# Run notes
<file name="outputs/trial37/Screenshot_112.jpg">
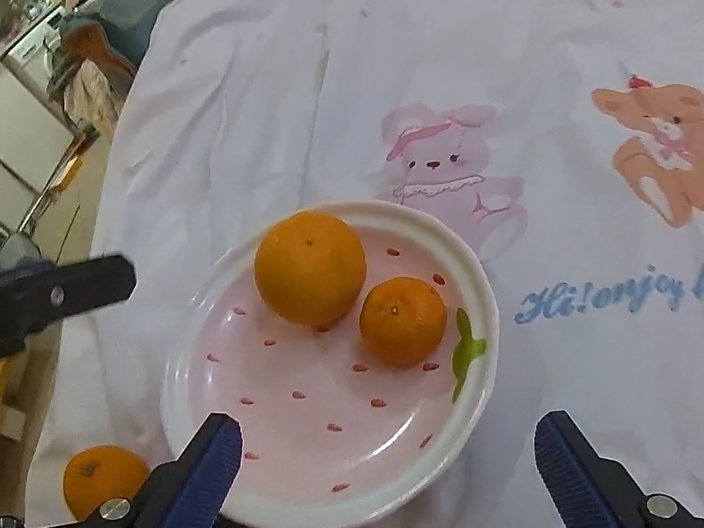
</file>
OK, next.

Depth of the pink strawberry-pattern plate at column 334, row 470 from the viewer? Its depth is about 8.4 in.
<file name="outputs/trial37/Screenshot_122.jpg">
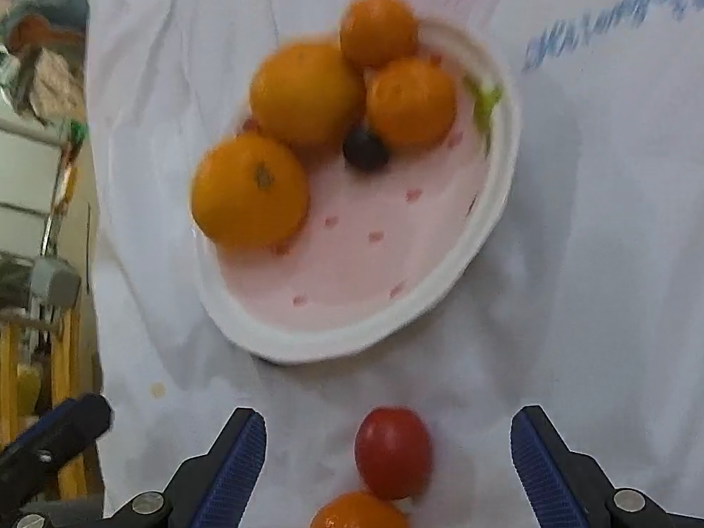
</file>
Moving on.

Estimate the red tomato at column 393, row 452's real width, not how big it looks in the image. Roughly 1.3 in.
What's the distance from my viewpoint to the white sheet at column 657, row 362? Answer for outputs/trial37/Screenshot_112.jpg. Approximately 7.1 in.
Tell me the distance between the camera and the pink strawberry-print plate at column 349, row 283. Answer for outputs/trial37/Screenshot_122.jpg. 8.5 in.
